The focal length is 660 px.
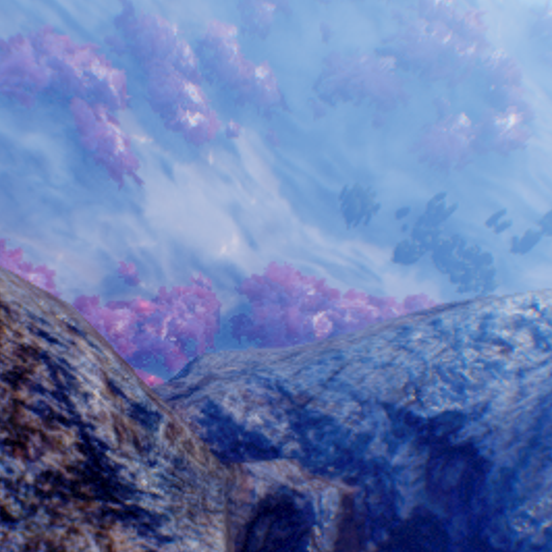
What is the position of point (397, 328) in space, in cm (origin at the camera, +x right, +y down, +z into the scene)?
(106, 51, 611)

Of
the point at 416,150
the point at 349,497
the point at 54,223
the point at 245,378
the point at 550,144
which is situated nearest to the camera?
the point at 349,497

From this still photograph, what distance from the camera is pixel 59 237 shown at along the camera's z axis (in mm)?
10150

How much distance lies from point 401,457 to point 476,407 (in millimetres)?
763

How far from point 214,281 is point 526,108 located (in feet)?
36.4

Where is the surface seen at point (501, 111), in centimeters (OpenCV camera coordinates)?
(558, -403, 1834)

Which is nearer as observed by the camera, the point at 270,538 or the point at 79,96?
the point at 270,538

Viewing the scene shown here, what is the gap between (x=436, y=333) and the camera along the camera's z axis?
571 centimetres

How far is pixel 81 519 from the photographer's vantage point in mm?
2081

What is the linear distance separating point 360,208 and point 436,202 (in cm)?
202

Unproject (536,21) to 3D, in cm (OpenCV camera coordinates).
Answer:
(741, -720, 2152)

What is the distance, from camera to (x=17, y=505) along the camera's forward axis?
6.22ft

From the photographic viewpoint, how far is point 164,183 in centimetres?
1217

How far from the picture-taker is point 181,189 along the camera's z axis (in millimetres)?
12414

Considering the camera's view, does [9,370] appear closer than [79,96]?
Yes

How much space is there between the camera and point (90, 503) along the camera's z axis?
219 cm

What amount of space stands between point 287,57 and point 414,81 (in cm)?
320

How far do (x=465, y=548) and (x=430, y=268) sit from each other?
35.3 feet

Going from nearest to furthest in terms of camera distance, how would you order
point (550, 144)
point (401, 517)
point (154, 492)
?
1. point (154, 492)
2. point (401, 517)
3. point (550, 144)

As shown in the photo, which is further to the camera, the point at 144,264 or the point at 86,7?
the point at 86,7

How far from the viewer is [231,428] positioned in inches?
187

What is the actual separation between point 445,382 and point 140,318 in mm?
5076

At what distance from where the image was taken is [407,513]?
476cm
